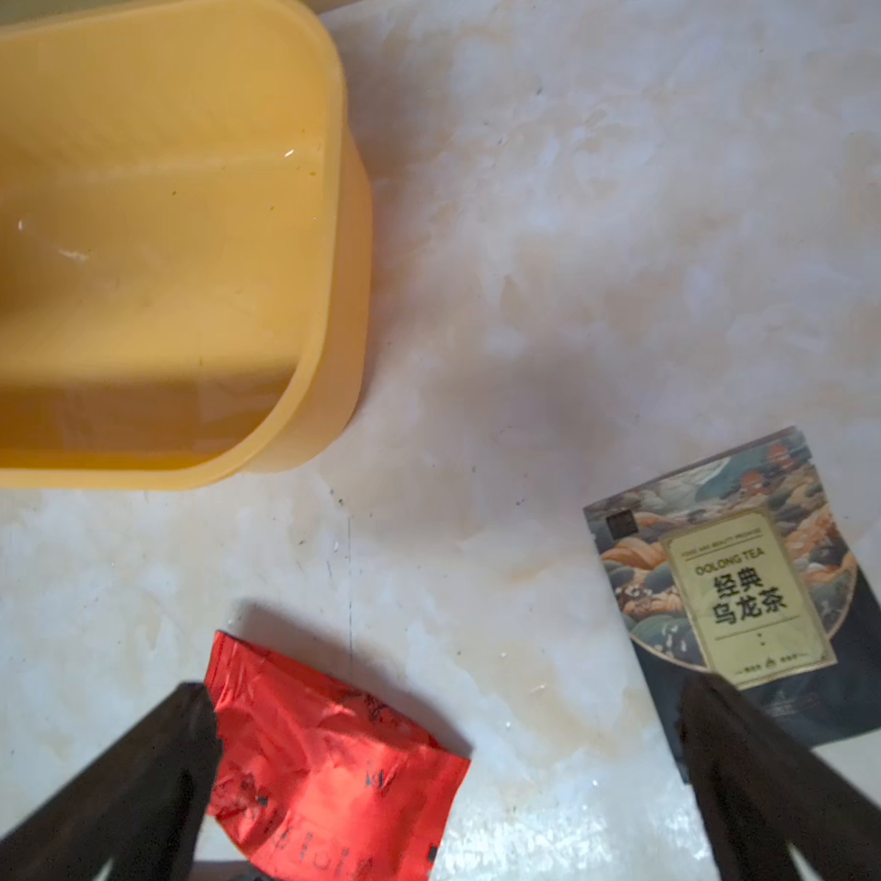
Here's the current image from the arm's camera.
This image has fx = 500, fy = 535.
In which vertical direction within the image would the gripper move away from the crinkled red sachet at (339, 783)?
up
Is the crinkled red sachet at (339, 783) to the left or right of the shallow yellow plastic storage box at (63, 281) in the image?
right
With respect to the picture, does the crinkled red sachet at (339, 783) head down or up to reach the shallow yellow plastic storage box at (63, 281)?
up
